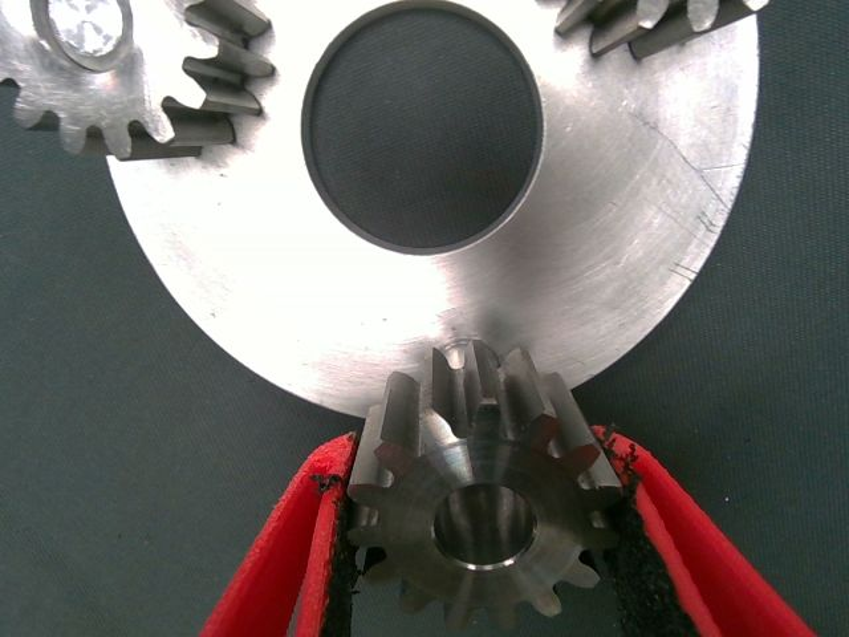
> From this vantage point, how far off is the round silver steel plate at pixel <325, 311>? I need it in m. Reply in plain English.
The picture puts the round silver steel plate at pixel <325, 311> at a depth of 0.119 metres.
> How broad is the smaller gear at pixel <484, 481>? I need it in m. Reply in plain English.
To grasp the smaller gear at pixel <484, 481>, the gripper must open about 0.037 metres.
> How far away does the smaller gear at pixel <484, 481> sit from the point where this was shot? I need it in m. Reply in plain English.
In this image, the depth of the smaller gear at pixel <484, 481> is roughly 0.074 metres.
